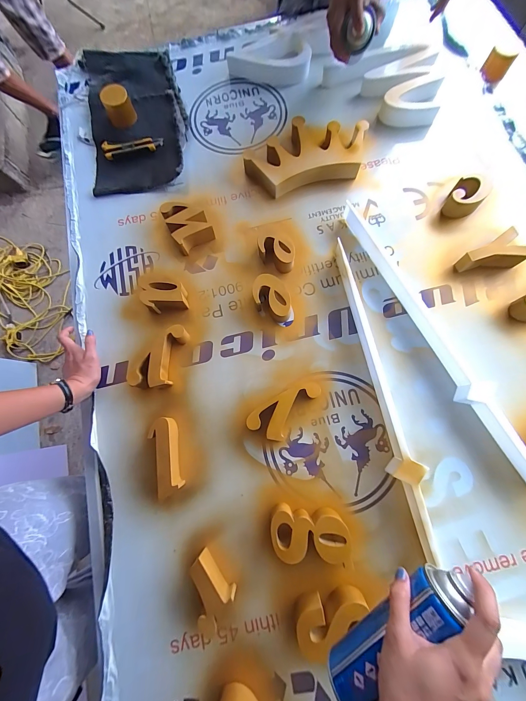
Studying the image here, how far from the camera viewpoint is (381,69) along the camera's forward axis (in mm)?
649

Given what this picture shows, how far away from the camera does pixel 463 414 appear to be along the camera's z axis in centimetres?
50.0

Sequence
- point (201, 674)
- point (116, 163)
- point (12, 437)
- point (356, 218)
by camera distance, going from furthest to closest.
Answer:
point (12, 437) > point (116, 163) > point (356, 218) > point (201, 674)

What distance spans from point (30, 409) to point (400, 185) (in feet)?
2.743

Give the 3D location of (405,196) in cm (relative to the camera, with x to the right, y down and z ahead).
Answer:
(32.0, -34.5, 61.3)

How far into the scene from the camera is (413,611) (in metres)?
0.272

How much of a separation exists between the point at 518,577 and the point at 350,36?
39.38 inches

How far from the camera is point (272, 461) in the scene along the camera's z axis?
1.623 feet

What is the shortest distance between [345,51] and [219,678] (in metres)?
1.146

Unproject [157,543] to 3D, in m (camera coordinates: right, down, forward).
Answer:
(-0.181, 0.332, 0.473)

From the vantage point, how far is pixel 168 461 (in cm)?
47.2

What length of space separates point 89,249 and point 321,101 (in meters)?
0.698

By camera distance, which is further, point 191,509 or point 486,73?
point 486,73

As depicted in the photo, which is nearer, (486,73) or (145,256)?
(145,256)

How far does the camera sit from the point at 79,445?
1.305m

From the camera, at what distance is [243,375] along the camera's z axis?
0.533 meters

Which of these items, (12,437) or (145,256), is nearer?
(145,256)

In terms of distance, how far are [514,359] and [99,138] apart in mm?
1052

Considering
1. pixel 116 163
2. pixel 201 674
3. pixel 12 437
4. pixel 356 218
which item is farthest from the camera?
pixel 12 437

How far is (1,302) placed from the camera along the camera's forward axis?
61.59 inches

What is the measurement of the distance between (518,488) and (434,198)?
59.1 centimetres

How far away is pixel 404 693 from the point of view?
0.758ft

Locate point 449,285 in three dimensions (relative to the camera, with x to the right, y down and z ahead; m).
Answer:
(0.378, -0.131, 0.555)
